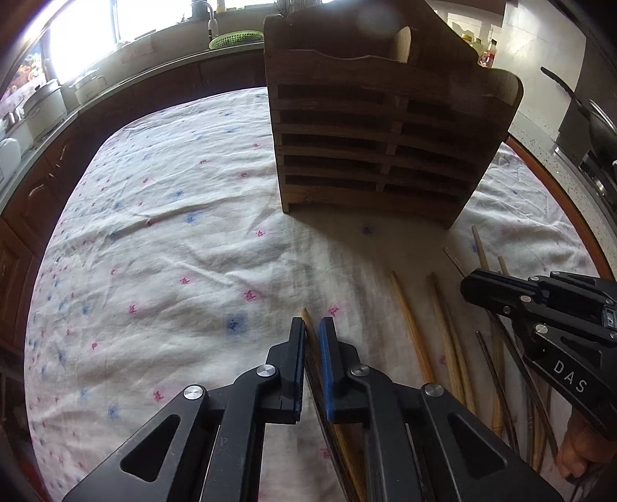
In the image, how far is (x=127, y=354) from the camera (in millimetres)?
120

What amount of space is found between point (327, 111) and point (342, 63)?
32 millimetres

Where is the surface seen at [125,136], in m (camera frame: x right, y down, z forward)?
(-0.348, -0.240, 0.299)

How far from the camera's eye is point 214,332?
13.4 centimetres

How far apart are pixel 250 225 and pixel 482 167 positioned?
0.592 feet

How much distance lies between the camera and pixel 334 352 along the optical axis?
0.307 ft

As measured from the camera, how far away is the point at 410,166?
0.466 ft

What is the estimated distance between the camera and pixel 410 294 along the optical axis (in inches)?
5.98

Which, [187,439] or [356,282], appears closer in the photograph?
[187,439]

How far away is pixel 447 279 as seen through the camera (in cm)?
15.9

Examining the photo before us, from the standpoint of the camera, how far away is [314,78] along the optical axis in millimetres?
97

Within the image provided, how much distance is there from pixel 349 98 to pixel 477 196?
195 mm

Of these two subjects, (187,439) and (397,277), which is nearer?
(187,439)

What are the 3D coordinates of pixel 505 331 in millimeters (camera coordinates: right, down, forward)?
(151, 52, 133)

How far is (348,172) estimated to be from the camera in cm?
15.4

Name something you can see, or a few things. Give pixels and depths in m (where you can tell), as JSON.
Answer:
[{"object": "wooden chopstick", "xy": [307, 319]}, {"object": "floral tablecloth", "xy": [174, 232], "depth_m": 0.175}]

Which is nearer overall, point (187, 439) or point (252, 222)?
point (187, 439)

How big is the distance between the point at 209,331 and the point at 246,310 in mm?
28
